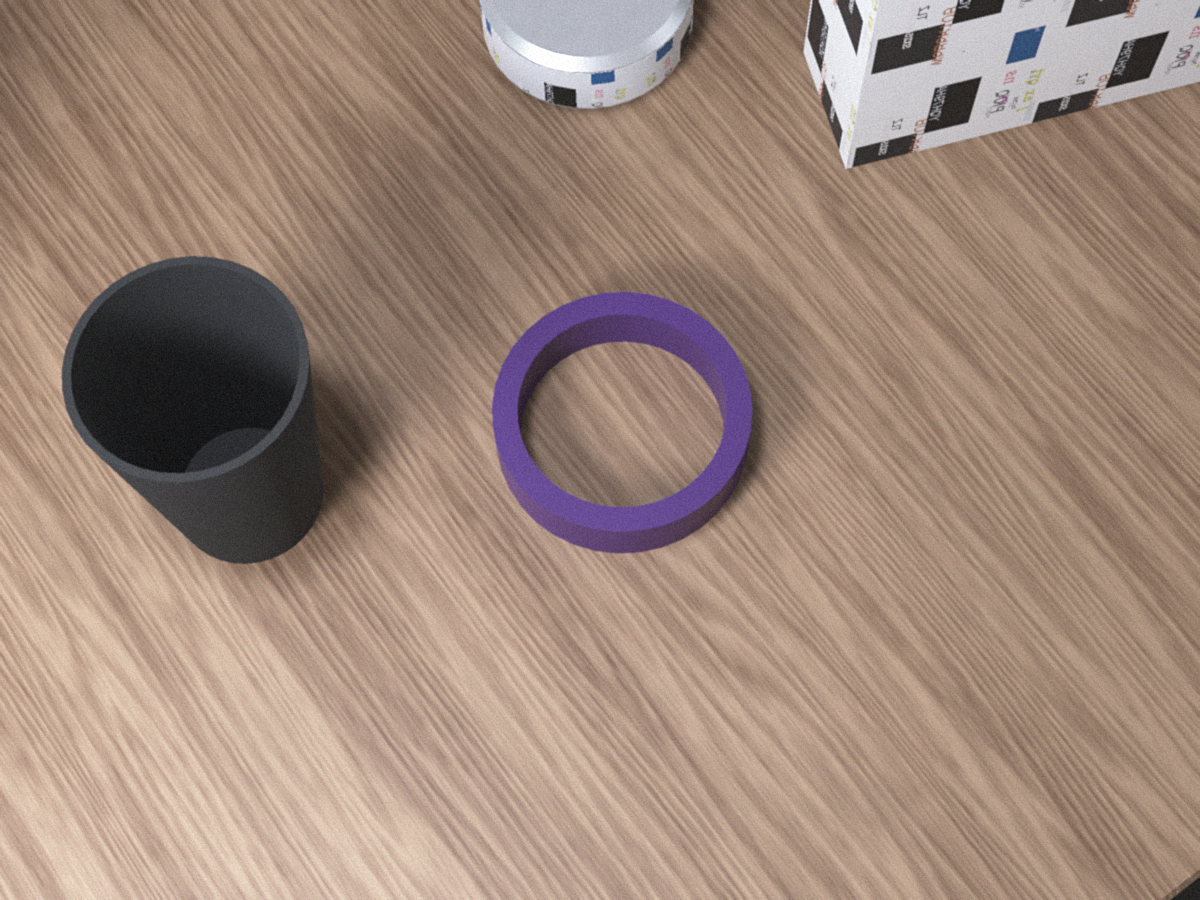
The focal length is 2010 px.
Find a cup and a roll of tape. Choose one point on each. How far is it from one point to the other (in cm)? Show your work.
Cup: pixel (202, 403), depth ≈ 72.8 cm
Roll of tape: pixel (635, 327), depth ≈ 75.4 cm
Offset in the image plane ≈ 16.0 cm
Depth offset = 75.4 - 72.8 = 2.6 cm
Total distance = √(offset in the image plane² + depth offset²) = √(16.0² + 2.6²) = 16.2 cm
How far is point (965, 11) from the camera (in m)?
0.708
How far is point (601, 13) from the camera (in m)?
0.781
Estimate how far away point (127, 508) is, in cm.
74.5
